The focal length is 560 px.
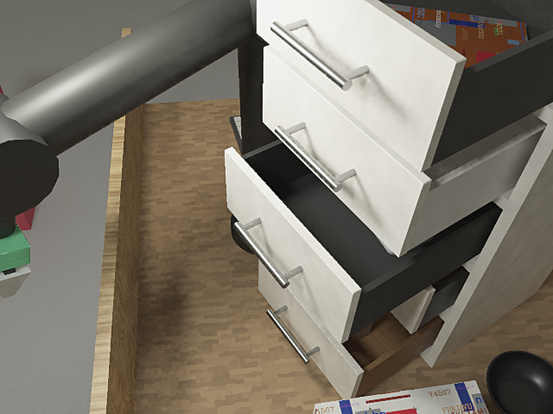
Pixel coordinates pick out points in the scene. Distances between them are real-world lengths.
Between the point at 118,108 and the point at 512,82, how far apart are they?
1.424ft

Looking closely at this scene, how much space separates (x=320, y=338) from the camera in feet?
2.890

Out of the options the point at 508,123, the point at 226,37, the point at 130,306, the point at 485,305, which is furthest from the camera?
the point at 130,306

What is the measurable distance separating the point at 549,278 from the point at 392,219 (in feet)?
2.261

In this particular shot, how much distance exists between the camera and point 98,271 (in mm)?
1956

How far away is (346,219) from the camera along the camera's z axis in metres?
0.809

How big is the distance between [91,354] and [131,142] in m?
0.906

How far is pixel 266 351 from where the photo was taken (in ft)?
3.222

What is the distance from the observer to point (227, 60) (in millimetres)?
2825

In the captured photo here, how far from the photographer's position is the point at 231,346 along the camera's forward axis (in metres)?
0.986

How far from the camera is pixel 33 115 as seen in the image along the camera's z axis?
2.023 feet

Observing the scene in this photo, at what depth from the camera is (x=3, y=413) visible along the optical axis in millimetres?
1619

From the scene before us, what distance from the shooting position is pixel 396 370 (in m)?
0.948

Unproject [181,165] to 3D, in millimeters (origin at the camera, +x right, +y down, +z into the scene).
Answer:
(-218, -97, 1282)

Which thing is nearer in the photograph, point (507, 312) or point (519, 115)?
point (519, 115)

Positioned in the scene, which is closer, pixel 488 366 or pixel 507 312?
pixel 488 366

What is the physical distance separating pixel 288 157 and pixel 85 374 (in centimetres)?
123.0

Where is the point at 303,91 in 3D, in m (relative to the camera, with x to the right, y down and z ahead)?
(0.030, -0.129, 0.622)

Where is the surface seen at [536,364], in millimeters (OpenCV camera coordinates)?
(445, 270, 954)

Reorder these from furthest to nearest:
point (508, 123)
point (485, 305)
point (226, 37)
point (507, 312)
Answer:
1. point (507, 312)
2. point (485, 305)
3. point (226, 37)
4. point (508, 123)

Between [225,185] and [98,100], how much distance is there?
24.03 inches

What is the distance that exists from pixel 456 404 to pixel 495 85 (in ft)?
1.244
